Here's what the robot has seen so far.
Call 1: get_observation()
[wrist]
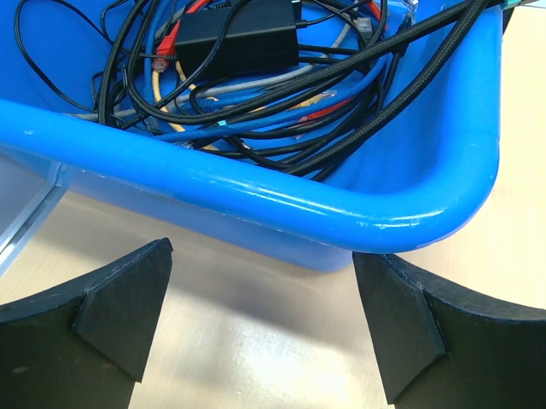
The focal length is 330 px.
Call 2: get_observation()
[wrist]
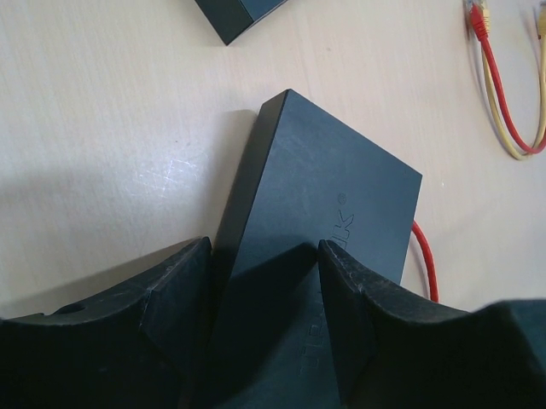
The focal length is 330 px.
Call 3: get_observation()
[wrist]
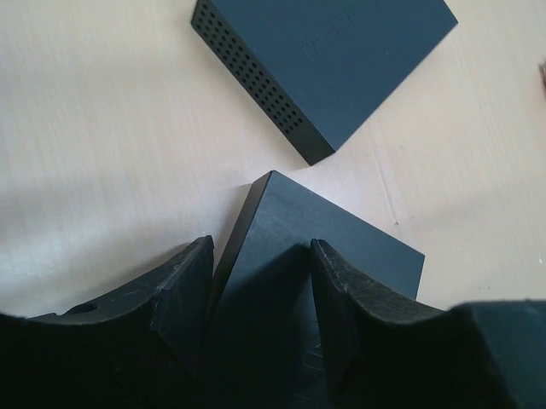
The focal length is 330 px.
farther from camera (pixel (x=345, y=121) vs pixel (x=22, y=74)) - Pixel (x=345, y=121).
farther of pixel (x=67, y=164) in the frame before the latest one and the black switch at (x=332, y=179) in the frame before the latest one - The black switch at (x=332, y=179) in the frame before the latest one.
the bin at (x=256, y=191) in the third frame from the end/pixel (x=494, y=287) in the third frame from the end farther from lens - Pixel (x=494, y=287) in the third frame from the end.
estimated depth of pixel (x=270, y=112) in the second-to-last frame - 15.3 centimetres.
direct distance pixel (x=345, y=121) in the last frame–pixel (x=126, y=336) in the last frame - 14.8 centimetres.
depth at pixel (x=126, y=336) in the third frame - 6.3 centimetres.
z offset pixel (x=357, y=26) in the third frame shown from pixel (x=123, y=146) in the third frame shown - 4.0 centimetres.
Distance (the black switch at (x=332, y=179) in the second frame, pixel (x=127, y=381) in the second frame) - 11.4 centimetres.
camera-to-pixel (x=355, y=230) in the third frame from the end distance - 9.5 centimetres.
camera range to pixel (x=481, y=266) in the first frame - 21.1 centimetres.
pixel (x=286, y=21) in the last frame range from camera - 16.9 centimetres.
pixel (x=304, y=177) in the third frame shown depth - 18.7 centimetres.
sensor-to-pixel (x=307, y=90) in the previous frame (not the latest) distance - 19.5 centimetres.
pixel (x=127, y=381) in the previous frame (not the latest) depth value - 7.2 centimetres.
